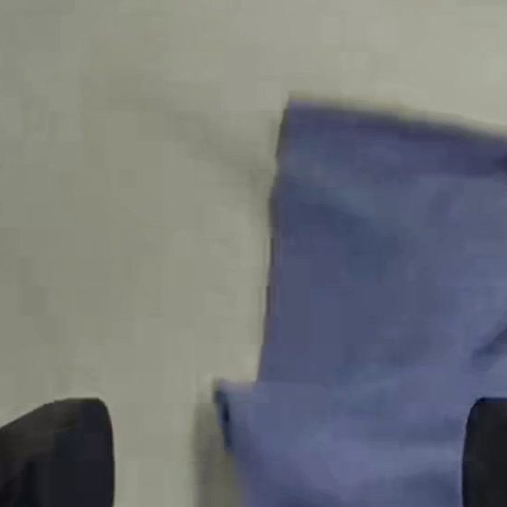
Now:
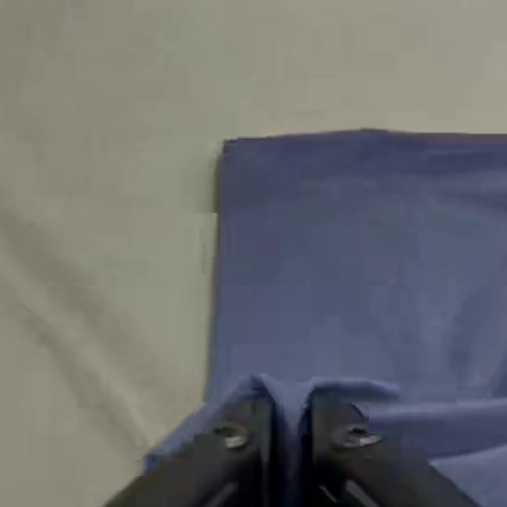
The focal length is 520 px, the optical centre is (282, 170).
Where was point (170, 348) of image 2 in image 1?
[199, 104]
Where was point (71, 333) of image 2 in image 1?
[148, 97]
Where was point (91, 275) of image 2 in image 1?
[156, 82]
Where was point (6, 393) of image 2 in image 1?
[115, 113]
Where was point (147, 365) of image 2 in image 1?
[188, 108]
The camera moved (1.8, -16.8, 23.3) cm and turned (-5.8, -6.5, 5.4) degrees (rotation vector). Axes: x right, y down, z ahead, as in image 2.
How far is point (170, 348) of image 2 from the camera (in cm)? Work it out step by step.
In image 1: (199, 104)
Lens distortion: too large to triangulate
Estimated depth ≈ 20.0 cm
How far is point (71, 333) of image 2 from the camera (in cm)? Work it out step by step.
In image 1: (148, 97)
Lens distortion: too large to triangulate
Estimated depth ≈ 20.4 cm
